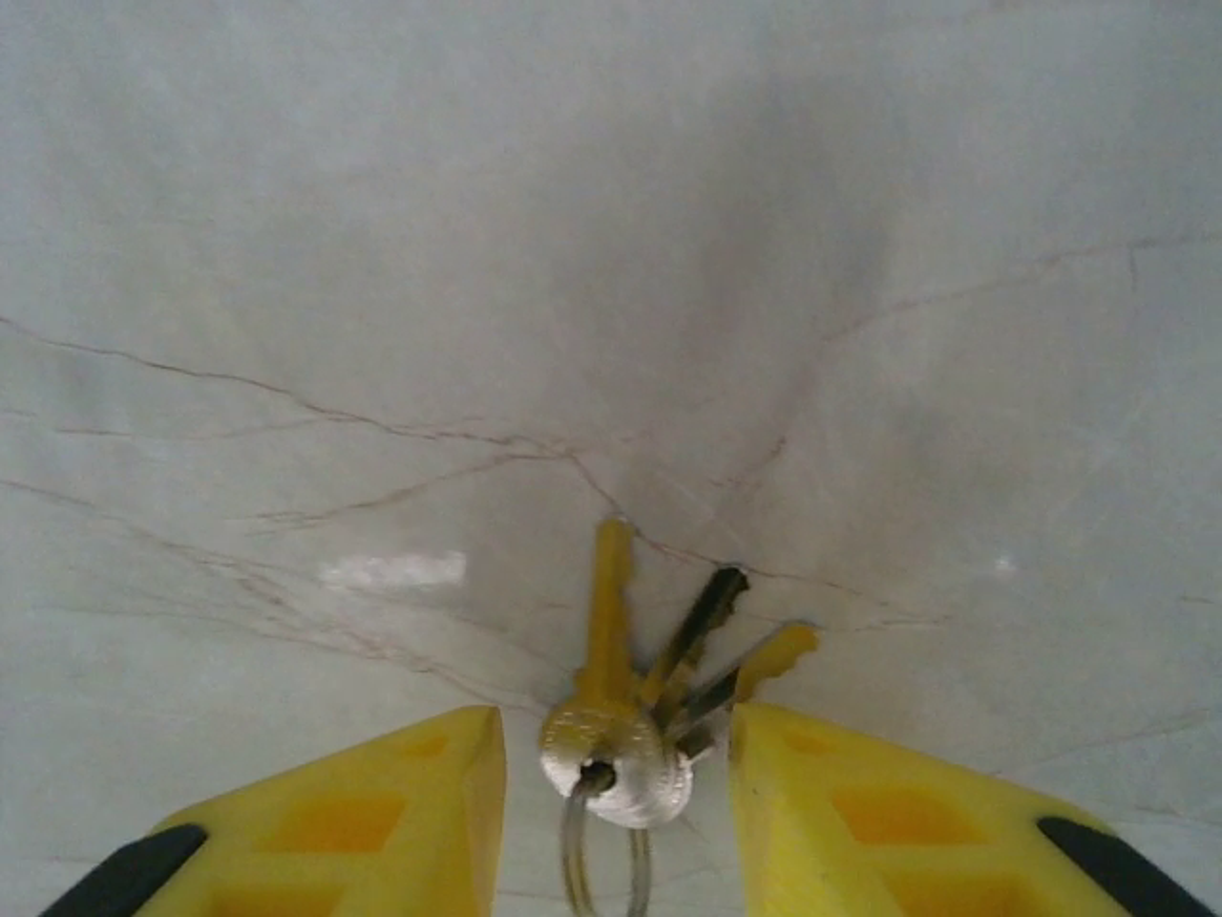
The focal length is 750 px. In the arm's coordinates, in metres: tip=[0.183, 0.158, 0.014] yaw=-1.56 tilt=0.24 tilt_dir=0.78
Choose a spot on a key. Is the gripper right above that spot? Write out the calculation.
Key: at (611, 640)
Going straight down, the gripper lands at: (614, 742)
Offset right in the picture: about -0.001 m
Offset up in the picture: about 0.012 m
Picture right, in the arm's axes = (cos(yaw), sin(yaw)) = (cos(-1.56), sin(-1.56)) = (0.011, -1.000)
Picture up, in the arm's axes = (-sin(yaw), cos(yaw)) = (1.000, 0.011)
Move = offset right * picture right + offset up * picture up = -0.001 * (0.011, -1.000) + 0.012 * (1.000, 0.011) = (0.012, 0.001) m
Goal = tip + move = (0.183, 0.158) + (0.012, 0.001) = (0.195, 0.159) m
Length of the move = sqrt(0.012^2 + 0.001^2) = 0.012 m
Lined up (within 0.02 m)? 0.012 < 0.02, so yes
